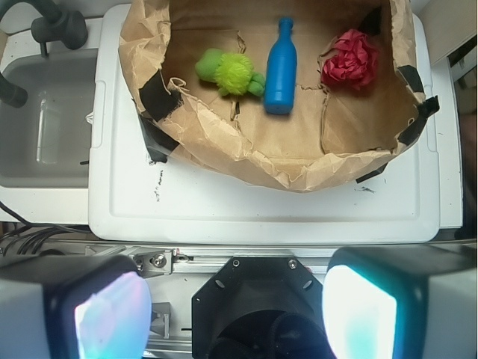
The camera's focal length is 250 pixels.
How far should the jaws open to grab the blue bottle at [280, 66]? I'd estimate 3.3 cm.
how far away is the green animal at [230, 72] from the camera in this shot Around 24.5 cm.
